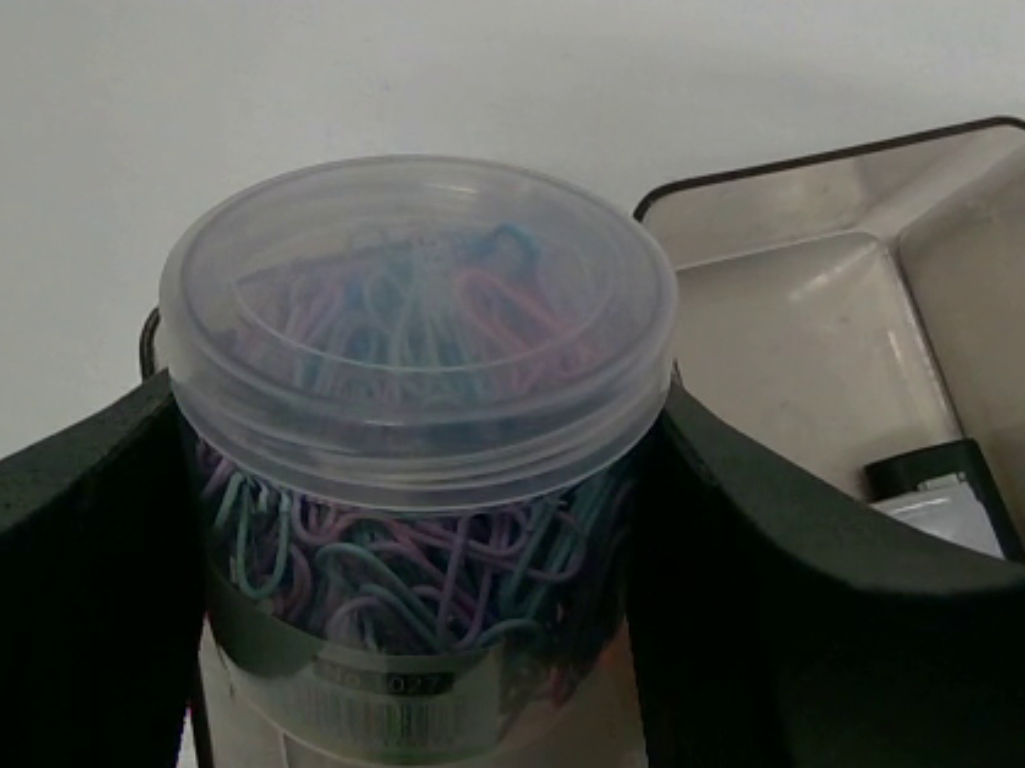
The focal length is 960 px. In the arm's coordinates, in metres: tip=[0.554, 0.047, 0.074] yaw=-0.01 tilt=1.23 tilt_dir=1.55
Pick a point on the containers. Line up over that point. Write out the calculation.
Containers: pixel (832, 302)
Spot straight below the gripper: (420, 359)
Gap right in the image ≈ 0.092 m
Gap up in the image ≈ 0.028 m
Image right, in the arm's axes = (cos(yaw), sin(yaw)) = (cos(-0.01), sin(-0.01)) = (1.000, -0.010)
Image up, in the arm's axes = (-sin(yaw), cos(yaw)) = (0.010, 1.000)
Move = gap right × image right + gap up × image up = 0.092 × (1.000, -0.010) + 0.028 × (0.010, 1.000) = (0.092, 0.027) m
Goal = tip + move = (0.554, 0.047) + (0.092, 0.027) = (0.646, 0.074) m
Length of the move = √(0.092² + 0.027²) = 0.096 m
Lined up before moving (within 0.02 m)? 0.096 ≥ 0.02, so no
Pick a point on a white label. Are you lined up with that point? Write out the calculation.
White label: pixel (940, 490)
Spot straight below the gripper: (420, 359)
Gap right in the image ≈ 0.102 m
Gap up in the image ≈ -0.014 m
Image right, in the arm's axes = (cos(yaw), sin(yaw)) = (cos(-0.01), sin(-0.01)) = (1.000, -0.010)
Image up, in the arm's axes = (-sin(yaw), cos(yaw)) = (0.010, 1.000)
Move = gap right × image right + gap up × image up = 0.102 × (1.000, -0.010) + (-0.014) × (0.010, 1.000) = (0.102, -0.015) m
Goal = tip + move = (0.554, 0.047) + (0.102, -0.015) = (0.656, 0.032) m
Length of the move = √(0.102² + (-0.015)²) = 0.103 m
Lined up (within 0.02 m)? 0.103 ≥ 0.02, so no
